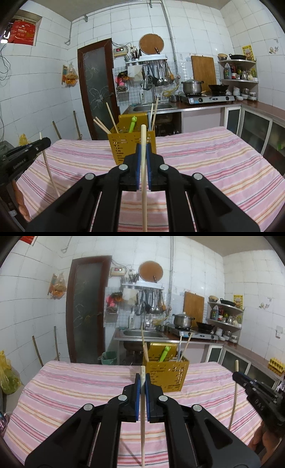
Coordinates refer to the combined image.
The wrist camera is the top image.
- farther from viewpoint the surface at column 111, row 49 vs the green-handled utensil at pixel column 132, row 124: The surface at column 111, row 49
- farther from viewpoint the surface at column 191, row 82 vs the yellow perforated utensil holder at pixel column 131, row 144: The surface at column 191, row 82
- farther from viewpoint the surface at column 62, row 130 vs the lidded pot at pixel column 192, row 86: The surface at column 62, row 130
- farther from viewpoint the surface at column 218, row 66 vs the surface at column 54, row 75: The surface at column 218, row 66
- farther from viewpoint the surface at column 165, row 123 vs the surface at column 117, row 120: The surface at column 117, row 120
